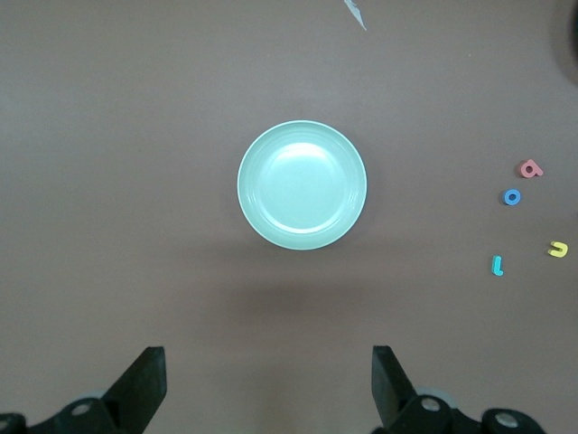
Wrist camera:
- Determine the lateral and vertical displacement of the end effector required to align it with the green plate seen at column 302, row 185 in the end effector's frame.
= right by 1.0in, up by 3.3in
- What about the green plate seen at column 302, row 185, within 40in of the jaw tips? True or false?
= true
